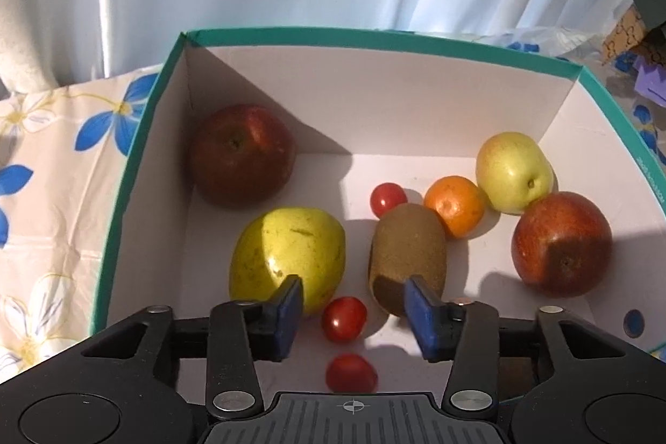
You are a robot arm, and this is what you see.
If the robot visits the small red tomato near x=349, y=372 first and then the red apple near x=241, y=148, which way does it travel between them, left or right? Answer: left
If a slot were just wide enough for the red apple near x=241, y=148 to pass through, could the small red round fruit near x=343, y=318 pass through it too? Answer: yes
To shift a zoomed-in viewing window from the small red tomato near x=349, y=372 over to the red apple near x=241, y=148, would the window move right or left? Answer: left
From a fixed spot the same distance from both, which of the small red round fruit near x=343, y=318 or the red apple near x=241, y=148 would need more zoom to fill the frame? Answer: the small red round fruit
